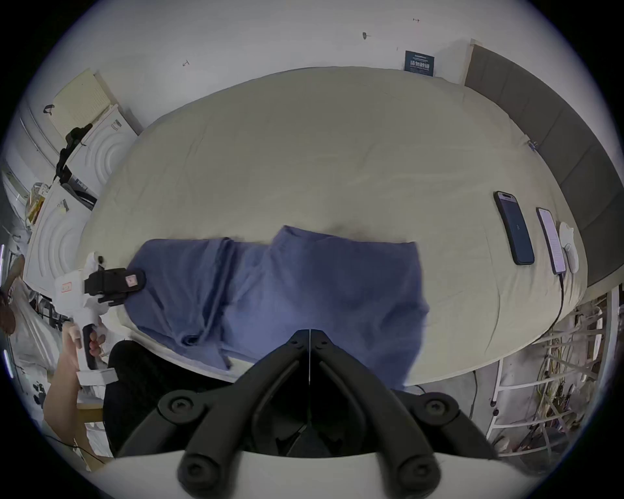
please estimate depth for point <399, 227>
Measure in centimeters. Return JSON. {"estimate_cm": 23.8}
So how far is point <174, 170> from point <461, 351>? Measure in centimeters. Return JSON. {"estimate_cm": 68.5}
Is point <461, 351> in front of point <174, 170>, as seen from the camera? Return JSON. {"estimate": true}
Is point <272, 391> farther from the camera than point <324, 129>, or is it the other way around? Return JSON. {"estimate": "point <324, 129>"}
Depth to point <244, 193>, please. Measure in centimeters. Return JSON. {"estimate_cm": 29.5}
